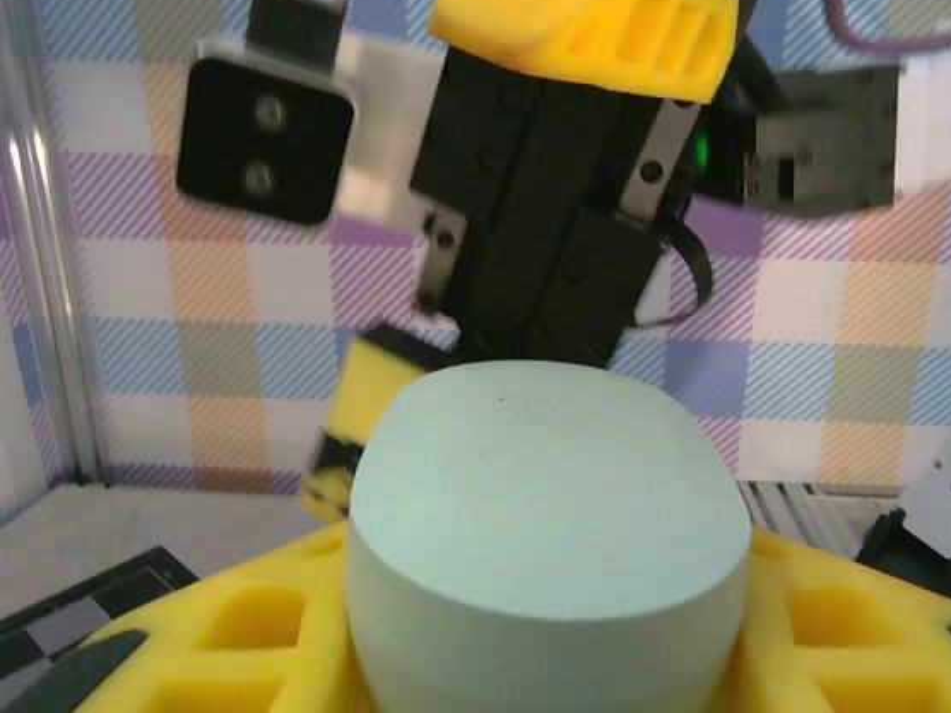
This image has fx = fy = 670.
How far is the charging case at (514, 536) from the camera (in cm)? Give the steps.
Real span: about 3.6 cm
Opposite edges: (348, 536), (750, 536)
Span in the image = 750 - 348 = 402 px
Distance from the camera = focal length * real span / span in the image = 670 * 3.6 / 402 = 6.0 cm
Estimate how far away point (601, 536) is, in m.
0.056
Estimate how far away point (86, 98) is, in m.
0.661
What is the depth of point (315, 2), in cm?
16.8
